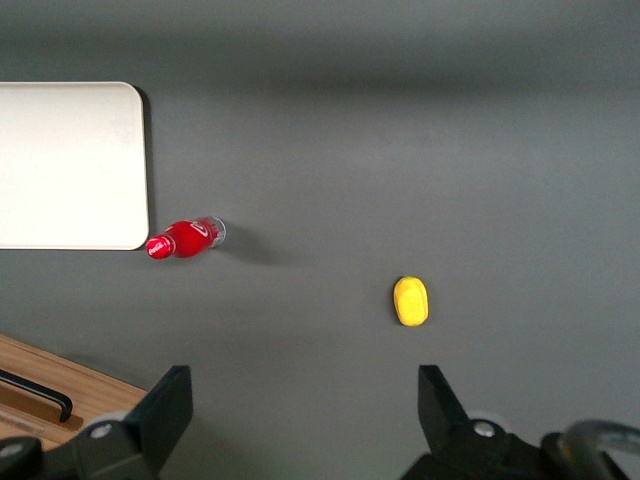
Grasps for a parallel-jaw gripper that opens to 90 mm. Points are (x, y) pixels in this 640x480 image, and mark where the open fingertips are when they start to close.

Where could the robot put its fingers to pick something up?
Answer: [[387, 300], [430, 295]]

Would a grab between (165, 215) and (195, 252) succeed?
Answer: No

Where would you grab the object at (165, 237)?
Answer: [[162, 271], [178, 219]]

